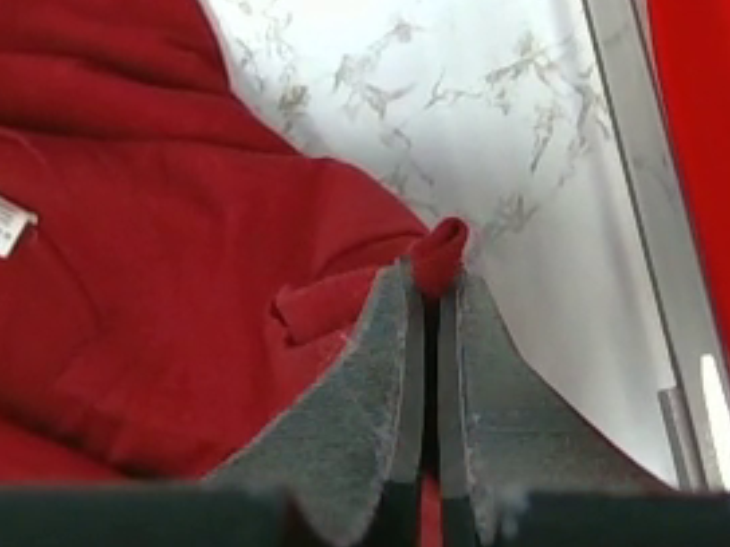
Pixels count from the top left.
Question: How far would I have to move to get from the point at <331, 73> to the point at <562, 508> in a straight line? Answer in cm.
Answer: That's roughly 38.1cm.

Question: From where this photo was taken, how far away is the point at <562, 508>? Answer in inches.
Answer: 1.4in, roughly.

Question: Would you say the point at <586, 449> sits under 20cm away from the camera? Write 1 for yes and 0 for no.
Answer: 1

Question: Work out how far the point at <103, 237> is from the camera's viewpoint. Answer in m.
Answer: About 0.416m from the camera.

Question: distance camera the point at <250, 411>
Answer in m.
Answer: Close to 0.397m.

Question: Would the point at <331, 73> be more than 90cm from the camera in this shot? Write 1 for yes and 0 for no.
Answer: 0

